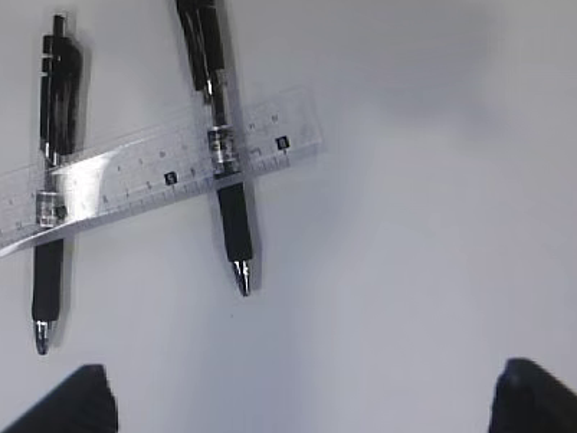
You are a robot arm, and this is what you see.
Input: How far forward, along the gripper's axis, is the ruler from the tips of the jaws (inches)? A rough figure will do. Return JSON.
Output: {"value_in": 7}
Input: On which side, left or right, of the fingers is the ruler? Return JSON.
Output: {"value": "left"}
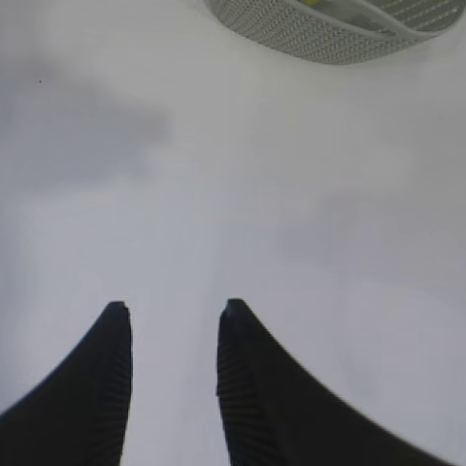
Input: How far forward, along the gripper's axis, is the sage-green woven-look plastic basket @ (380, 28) from the tips of the jaws (inches)? A rough figure will do. Return JSON.
Output: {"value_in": 7}
Input: On which side, left or right, of the fingers is the sage-green woven-look plastic basket? Return JSON.
Output: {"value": "right"}
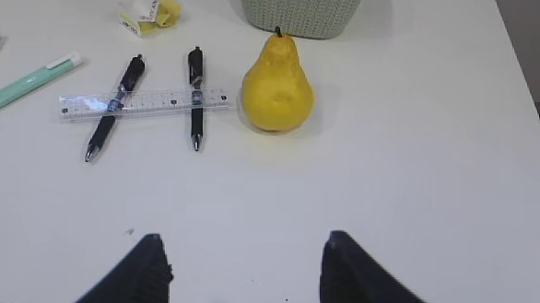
Input: How far forward, along the gripper's axis, is the ruler from the tips of the jaws (inches)? A rough figure will do. Return JSON.
Output: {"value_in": 13}
Input: On which side, left or right, of the fingers is the ruler? Return JSON.
Output: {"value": "left"}
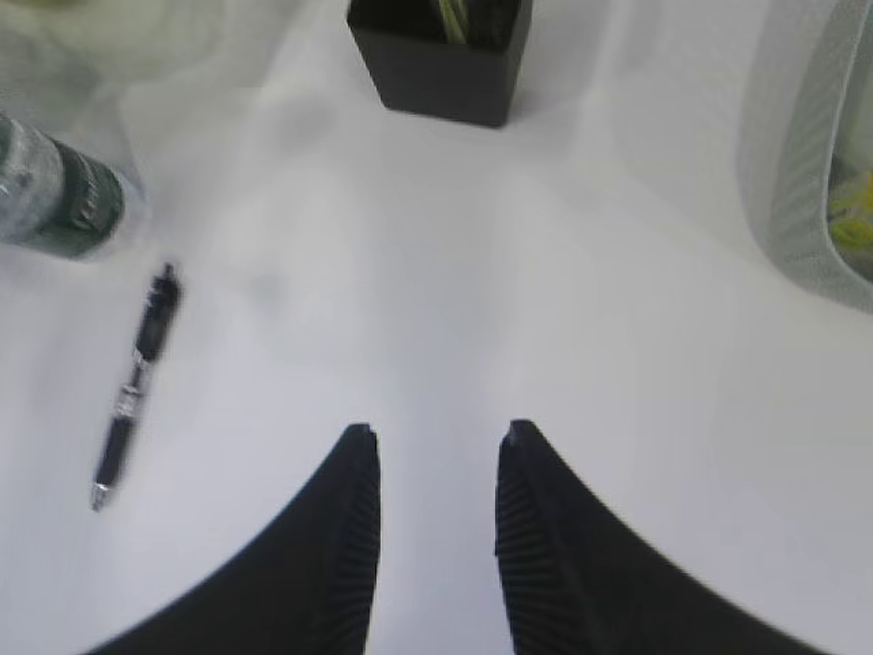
Input: How far forward, along the gripper's axis, is the black click pen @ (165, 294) from the tips of the jaws (inches)? A rough figure will do. Return JSON.
Output: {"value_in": 10}
Input: On which side, left or right, of the fingers is the black click pen? Return JSON.
Output: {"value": "left"}
